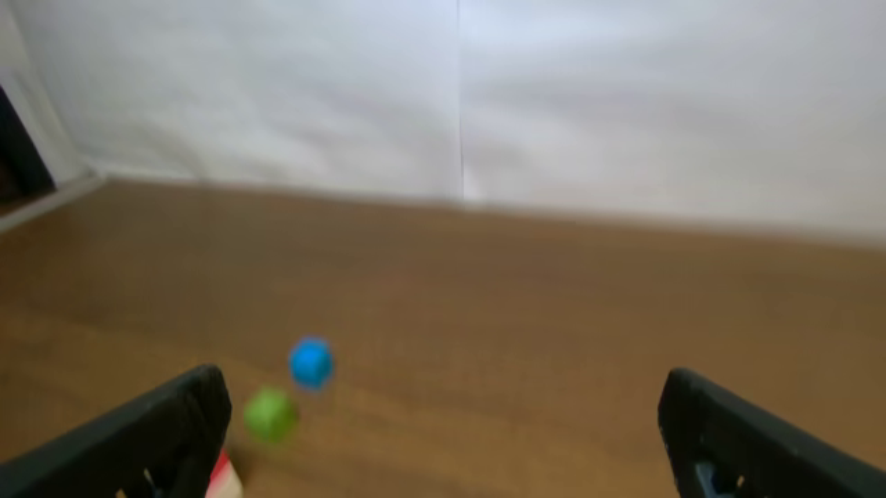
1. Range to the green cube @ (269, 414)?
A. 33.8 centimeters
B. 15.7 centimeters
A. 33.8 centimeters
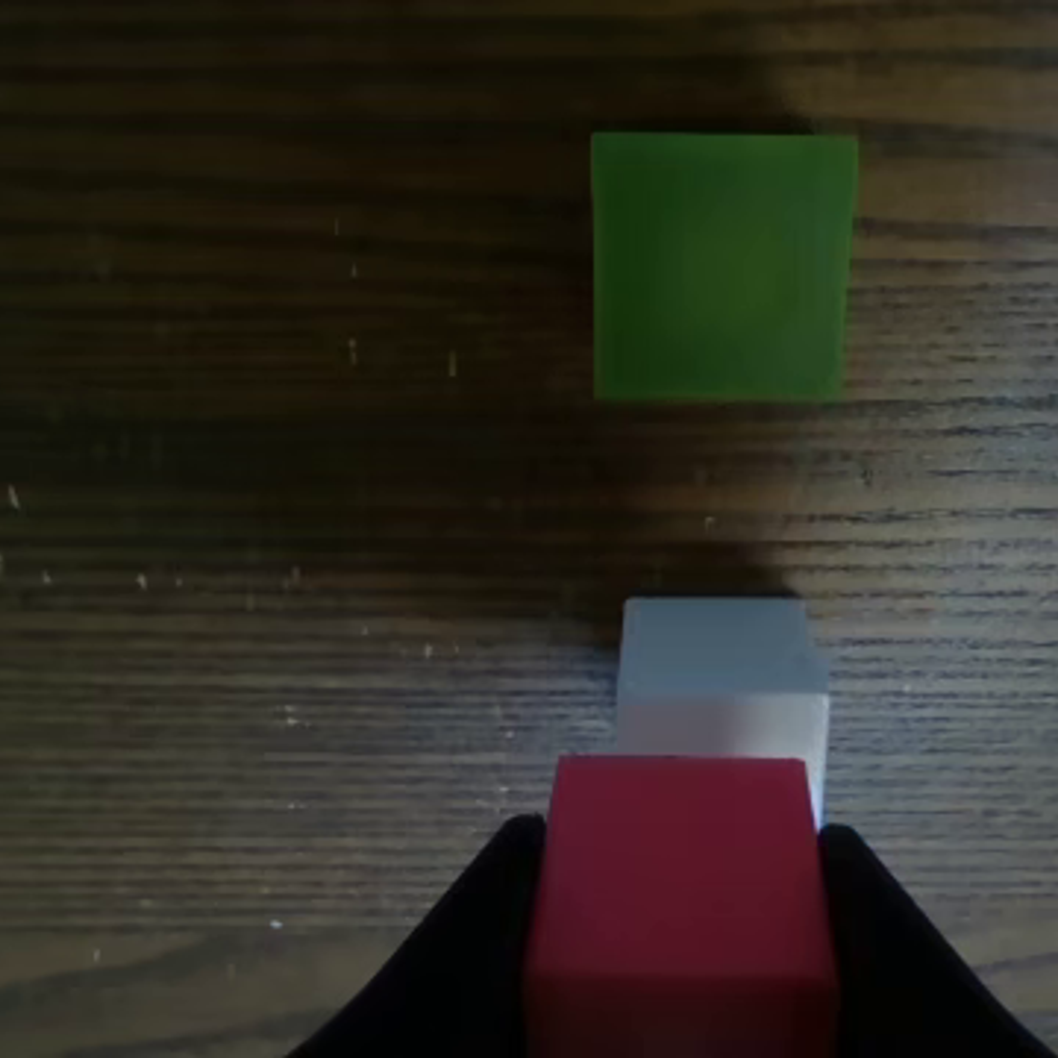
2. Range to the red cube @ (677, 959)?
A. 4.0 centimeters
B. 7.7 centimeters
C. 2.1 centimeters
B. 7.7 centimeters
